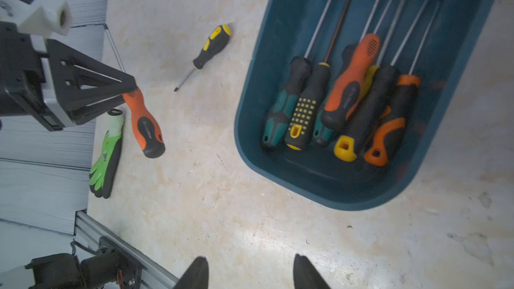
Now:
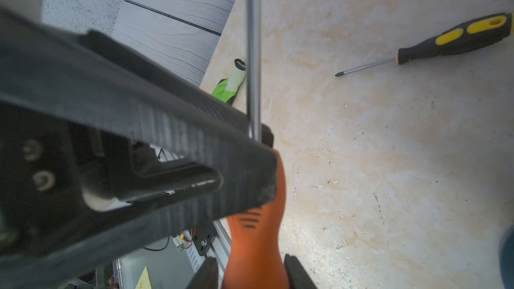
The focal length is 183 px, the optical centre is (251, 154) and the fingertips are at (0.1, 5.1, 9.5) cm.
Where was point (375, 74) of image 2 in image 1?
[193, 80]
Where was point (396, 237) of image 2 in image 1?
[235, 174]
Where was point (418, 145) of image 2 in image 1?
[224, 111]
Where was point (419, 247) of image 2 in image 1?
[245, 171]
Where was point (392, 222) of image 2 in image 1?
[230, 166]
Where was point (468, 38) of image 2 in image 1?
[213, 42]
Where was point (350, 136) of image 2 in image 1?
[194, 125]
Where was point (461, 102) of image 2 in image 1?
[231, 77]
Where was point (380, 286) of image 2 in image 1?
[240, 213]
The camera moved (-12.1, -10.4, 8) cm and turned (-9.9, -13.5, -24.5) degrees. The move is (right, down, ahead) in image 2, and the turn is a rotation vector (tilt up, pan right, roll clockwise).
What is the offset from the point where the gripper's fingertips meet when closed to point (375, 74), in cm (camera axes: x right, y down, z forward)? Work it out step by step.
Match in image 1: (193, 80)
Lens distortion: small
With the camera's turn undone = (193, 80) rotated by (9.9, 13.5, 24.5) degrees = (278, 33)
Parallax in x = 278 − 375 = -97 px
Pixels from centre = 278 − 251 = 27 px
Depth = (focal length × move right − pixels from centre × move ahead) ÷ parallax = (183 × (-12.1) − 27 × 8) ÷ (-97) = (-2214.3 − 216) ÷ (-97) = -2430.3 ÷ (-97) = 25.1 cm
Right of the camera ≈ 17.1 cm
Down from the camera ≈ -10.3 cm
From the fingertips = (right, down, depth) − fingertips = (17.1, -10.3, 25.1) − (0.1, 5.1, 9.5) = (17.0, -15.4, 15.6) cm
Between the fingers? no
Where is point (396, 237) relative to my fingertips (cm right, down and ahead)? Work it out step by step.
Match in image 1: (235, 174)
Lens distortion: small
With the camera's turn undone = (235, 174) rotated by (9.9, 13.5, 24.5) degrees = (277, 144)
Parallax in x = 277 − 396 = -119 px
Pixels from centre = 277 − 251 = 26 px
Depth = (focal length × move right − pixels from centre × move ahead) ÷ parallax = (183 × (-12.1) − 26 × 8) ÷ (-119) = (-2214.3 − 208) ÷ (-119) = -2422.3 ÷ (-119) = 20.4 cm
Right of the camera ≈ 16.3 cm
Down from the camera ≈ 8.6 cm
From the fingertips = (right, down, depth) − fingertips = (16.3, 8.6, 20.4) − (0.1, 5.1, 9.5) = (16.2, 3.5, 10.9) cm
Between the fingers? no
